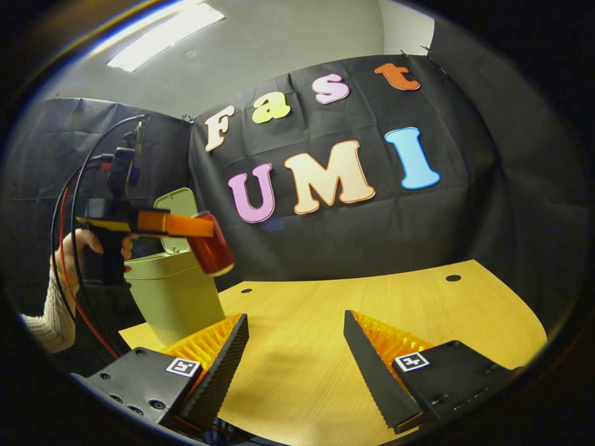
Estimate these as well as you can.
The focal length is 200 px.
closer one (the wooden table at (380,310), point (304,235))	wooden table at (380,310)
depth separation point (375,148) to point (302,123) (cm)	14.3
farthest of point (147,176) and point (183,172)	point (183,172)
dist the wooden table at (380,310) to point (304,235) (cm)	50.6
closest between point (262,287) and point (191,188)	point (262,287)
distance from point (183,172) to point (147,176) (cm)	27.3
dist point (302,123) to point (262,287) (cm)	88.4
